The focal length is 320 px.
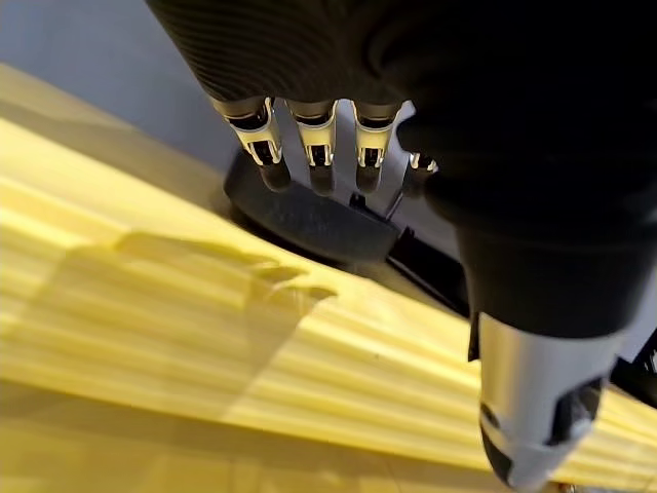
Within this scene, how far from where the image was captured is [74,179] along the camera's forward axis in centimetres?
14.1

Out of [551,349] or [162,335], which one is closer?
[551,349]

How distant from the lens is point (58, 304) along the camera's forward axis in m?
0.112

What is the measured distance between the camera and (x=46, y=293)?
11.0 centimetres

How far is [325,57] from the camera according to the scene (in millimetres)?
69

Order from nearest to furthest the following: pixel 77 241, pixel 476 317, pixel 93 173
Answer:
pixel 476 317
pixel 77 241
pixel 93 173

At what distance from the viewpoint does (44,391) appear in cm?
13.5

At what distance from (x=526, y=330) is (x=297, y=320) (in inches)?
3.65

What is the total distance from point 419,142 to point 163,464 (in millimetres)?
169

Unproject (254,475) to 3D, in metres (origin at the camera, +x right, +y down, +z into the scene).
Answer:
(-0.041, 0.106, 0.162)

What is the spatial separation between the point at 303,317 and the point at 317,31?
10.3cm

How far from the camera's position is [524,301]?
60mm

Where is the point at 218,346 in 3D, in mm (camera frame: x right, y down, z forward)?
(-49, 34, 135)

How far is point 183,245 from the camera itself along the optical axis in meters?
0.122

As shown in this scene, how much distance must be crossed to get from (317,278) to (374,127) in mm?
83

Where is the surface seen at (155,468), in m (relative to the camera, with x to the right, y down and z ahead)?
(-0.080, 0.090, 0.143)

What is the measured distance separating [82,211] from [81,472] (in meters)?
0.103

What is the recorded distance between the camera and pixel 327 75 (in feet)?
0.250

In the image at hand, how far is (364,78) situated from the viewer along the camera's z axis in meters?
0.072

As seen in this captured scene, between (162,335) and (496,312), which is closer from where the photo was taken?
(496,312)

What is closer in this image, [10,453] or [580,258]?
[580,258]

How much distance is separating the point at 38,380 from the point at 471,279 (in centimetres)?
15.8

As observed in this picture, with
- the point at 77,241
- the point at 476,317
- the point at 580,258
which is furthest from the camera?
the point at 77,241
